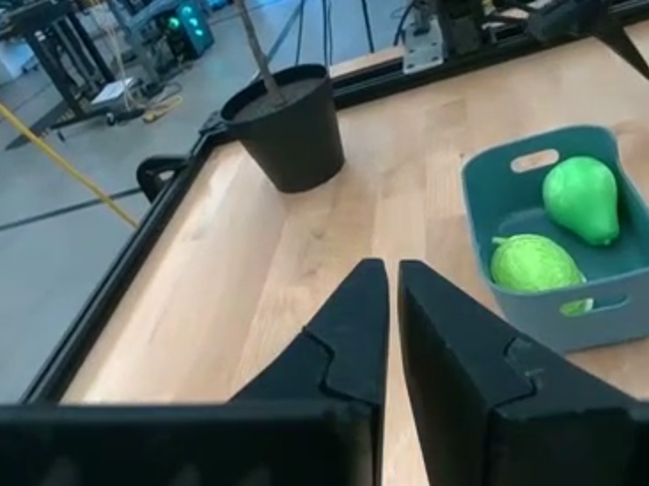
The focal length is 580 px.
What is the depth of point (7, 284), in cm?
258.7
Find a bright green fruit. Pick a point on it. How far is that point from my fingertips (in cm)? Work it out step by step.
Where the fingertips would meet: pixel (396, 290), depth ≈ 11.0 cm
Bright green fruit: pixel (538, 265), depth ≈ 32.4 cm
Ahead = object depth - fingertip depth = 32.4 - 11.0 = 21.4 cm
Right of the fingertips ≈ 10.0 cm
Down from the fingertips ≈ 2.3 cm
Straight-line distance = sqrt(ahead^2 + right^2 + down^2) = sqrt(21.4^2 + 10.0^2 + 2.3^2) = 23.7 cm
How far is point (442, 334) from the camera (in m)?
0.077
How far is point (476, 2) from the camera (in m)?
0.670
